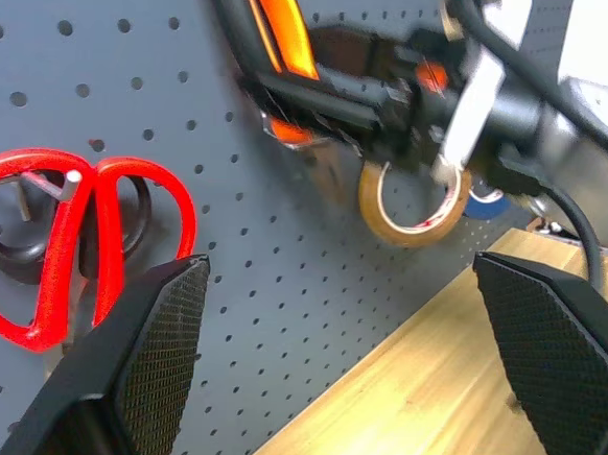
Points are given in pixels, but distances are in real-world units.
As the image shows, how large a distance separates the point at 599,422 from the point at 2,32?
0.208 metres

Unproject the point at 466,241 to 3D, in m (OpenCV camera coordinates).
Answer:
(0.198, 0.017, 0.499)

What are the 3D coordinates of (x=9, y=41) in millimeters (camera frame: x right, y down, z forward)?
(-110, -70, 155)

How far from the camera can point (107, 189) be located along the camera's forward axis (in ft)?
0.535

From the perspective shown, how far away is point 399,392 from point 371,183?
0.195m

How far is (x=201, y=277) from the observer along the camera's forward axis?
10.1 cm

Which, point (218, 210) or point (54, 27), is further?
point (218, 210)

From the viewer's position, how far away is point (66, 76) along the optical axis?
0.557 feet

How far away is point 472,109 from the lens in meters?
0.162

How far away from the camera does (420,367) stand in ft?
1.292

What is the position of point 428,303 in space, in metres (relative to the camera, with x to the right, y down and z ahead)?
(0.143, 0.087, 0.471)

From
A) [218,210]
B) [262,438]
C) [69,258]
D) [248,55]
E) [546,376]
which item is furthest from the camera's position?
[262,438]

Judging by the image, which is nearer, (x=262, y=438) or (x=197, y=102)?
(x=197, y=102)

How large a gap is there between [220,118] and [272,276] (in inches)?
4.42

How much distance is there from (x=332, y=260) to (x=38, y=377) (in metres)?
0.202

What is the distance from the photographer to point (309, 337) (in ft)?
1.091

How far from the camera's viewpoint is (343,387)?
0.377 meters

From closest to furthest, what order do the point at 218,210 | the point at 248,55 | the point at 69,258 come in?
the point at 69,258 < the point at 248,55 < the point at 218,210

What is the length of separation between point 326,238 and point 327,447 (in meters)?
0.171

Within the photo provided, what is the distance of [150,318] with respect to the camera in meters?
0.071

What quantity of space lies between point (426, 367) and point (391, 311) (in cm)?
6.3

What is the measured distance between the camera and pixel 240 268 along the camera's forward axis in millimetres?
262

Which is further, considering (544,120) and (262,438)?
(262,438)
